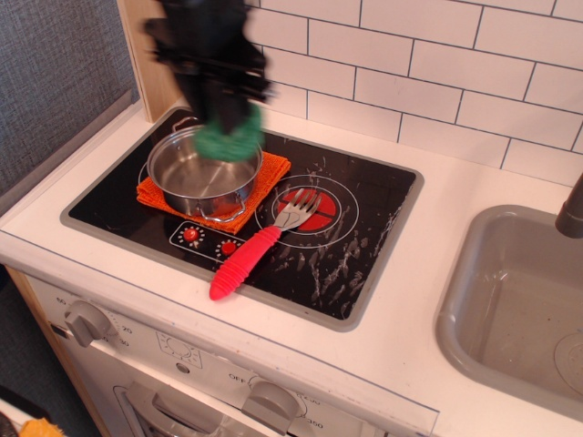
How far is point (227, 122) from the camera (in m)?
0.384
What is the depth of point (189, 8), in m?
0.319
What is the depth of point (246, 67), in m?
0.335
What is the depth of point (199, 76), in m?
0.378
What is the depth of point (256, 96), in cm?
35.4
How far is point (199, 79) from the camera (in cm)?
38.6
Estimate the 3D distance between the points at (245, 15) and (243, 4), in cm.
0.8
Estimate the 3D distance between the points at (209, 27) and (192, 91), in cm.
5.9
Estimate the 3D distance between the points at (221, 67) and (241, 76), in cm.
1.4
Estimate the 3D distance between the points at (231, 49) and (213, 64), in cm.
2.8
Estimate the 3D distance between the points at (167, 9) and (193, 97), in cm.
7.0
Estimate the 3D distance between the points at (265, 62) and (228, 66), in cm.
3.1
